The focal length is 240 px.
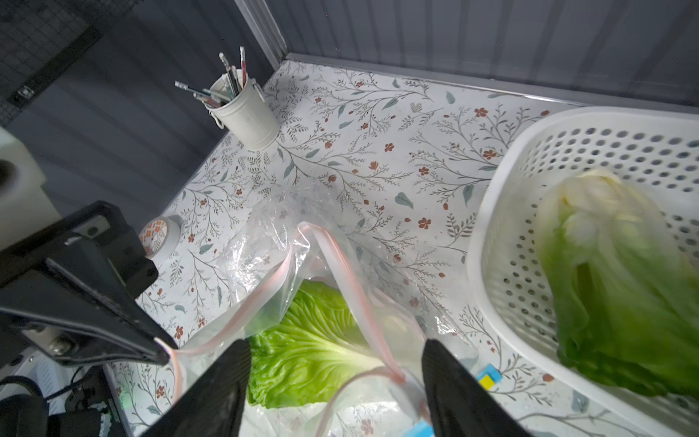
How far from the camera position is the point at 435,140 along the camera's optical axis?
15.44 inches

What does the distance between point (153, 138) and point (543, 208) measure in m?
0.704

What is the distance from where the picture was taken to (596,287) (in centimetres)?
17.1

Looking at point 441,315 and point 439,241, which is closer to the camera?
point 441,315

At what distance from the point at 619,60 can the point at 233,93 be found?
546 mm

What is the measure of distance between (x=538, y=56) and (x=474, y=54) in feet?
0.285

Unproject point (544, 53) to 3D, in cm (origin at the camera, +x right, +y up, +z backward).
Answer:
(29.0, 21.0, -34.3)

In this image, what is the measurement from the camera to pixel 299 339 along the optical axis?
0.227 meters

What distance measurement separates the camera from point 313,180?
44.4 cm

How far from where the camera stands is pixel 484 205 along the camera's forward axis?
9.50 inches

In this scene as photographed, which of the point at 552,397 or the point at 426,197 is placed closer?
the point at 552,397

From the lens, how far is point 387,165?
0.402m

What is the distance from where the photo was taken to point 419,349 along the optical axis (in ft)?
0.760

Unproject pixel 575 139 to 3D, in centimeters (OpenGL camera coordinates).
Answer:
(24.3, 7.2, -25.1)

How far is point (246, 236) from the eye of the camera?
0.443m

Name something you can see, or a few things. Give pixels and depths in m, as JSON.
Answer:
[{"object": "white basket", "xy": [487, 227], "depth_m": 0.233}, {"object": "pen cup", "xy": [245, 113], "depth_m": 0.450}, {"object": "chinese cabbages", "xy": [314, 340], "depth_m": 0.226}, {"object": "tape roll", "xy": [161, 236], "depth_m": 0.493}]

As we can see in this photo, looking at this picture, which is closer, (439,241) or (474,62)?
(439,241)

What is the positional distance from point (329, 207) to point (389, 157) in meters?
0.127
